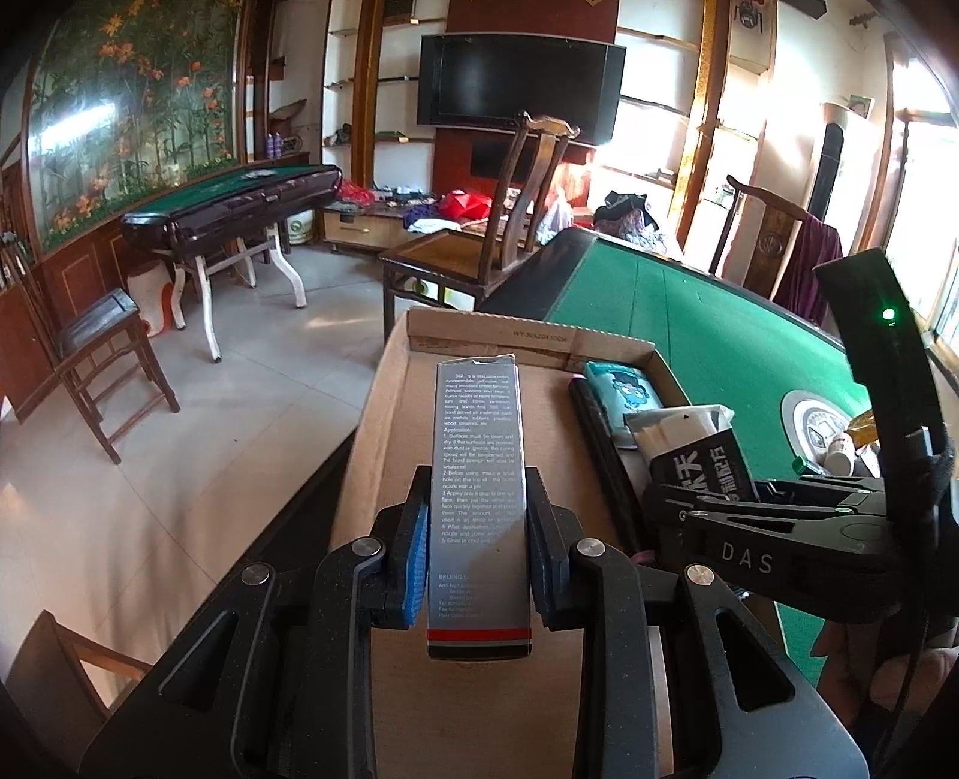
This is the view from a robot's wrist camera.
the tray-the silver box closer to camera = the silver box
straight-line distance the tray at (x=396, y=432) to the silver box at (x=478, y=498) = 13 cm
